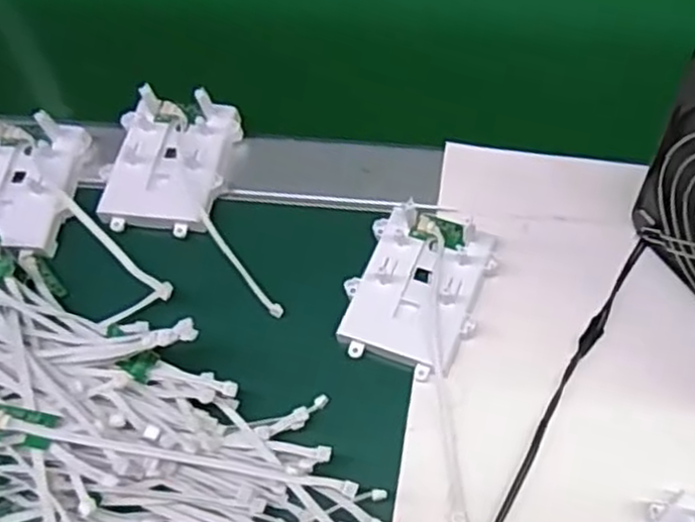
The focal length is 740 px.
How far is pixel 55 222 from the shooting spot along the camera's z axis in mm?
431

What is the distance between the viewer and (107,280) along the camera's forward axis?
1.328 ft

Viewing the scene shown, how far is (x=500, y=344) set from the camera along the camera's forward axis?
373 mm

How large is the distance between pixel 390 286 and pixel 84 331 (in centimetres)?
15.4

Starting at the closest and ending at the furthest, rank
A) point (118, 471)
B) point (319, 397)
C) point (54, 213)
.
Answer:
point (118, 471) < point (319, 397) < point (54, 213)

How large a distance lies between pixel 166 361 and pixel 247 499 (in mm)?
79

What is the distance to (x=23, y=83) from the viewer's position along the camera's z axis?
1.10 metres

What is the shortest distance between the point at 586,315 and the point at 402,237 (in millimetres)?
105

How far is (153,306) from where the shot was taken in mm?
395

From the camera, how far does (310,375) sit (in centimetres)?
37.6

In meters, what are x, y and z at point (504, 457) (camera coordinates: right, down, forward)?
(0.075, 0.093, 0.343)

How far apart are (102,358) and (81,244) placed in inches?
3.31

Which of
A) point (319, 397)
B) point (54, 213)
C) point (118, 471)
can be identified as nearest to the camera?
point (118, 471)

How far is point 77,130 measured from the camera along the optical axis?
455mm

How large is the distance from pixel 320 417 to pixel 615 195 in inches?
7.64

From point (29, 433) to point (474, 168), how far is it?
254mm

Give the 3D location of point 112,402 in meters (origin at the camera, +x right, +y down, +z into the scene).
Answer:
(-0.106, 0.065, 0.356)

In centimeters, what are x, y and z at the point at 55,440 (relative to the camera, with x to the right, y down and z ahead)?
(-12.6, 7.9, 34.2)

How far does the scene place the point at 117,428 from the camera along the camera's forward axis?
13.67 inches

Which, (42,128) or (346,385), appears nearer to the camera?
(346,385)

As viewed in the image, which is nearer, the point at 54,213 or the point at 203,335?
the point at 203,335

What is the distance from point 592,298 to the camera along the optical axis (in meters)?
0.37
